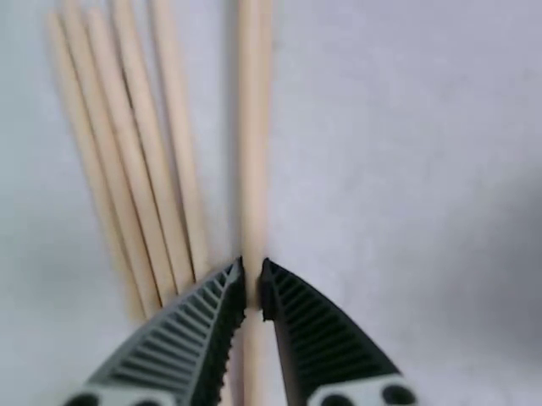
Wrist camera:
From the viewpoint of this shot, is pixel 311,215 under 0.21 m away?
Yes.
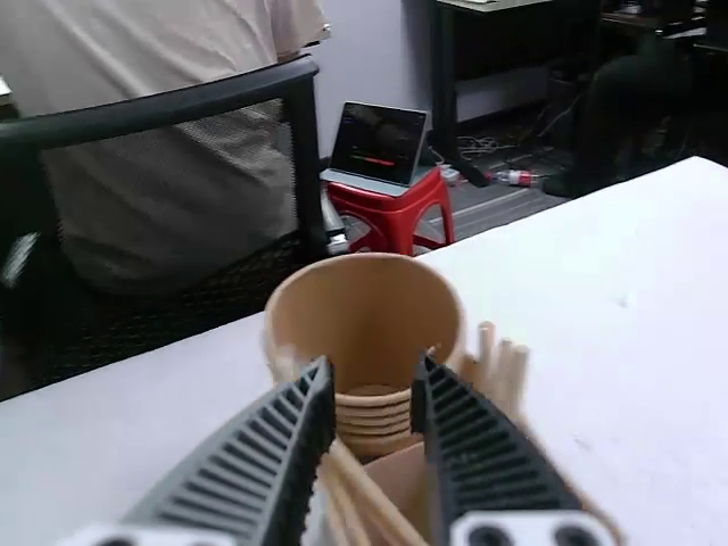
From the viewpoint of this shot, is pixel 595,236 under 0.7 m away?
Yes.
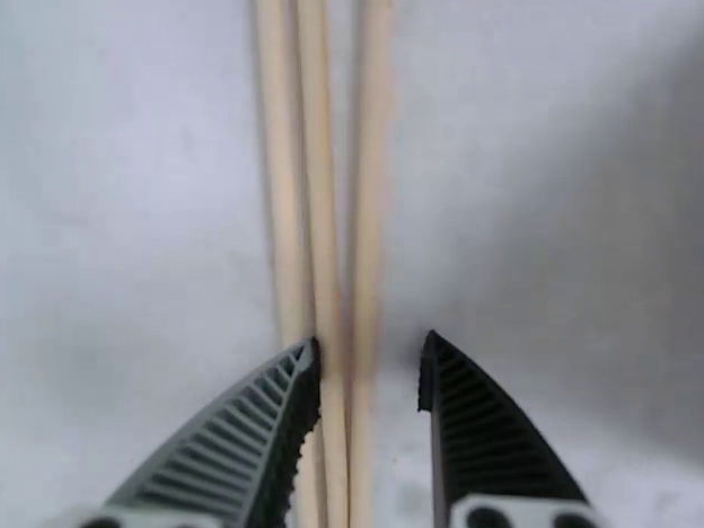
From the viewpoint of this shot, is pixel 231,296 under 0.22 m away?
Yes.
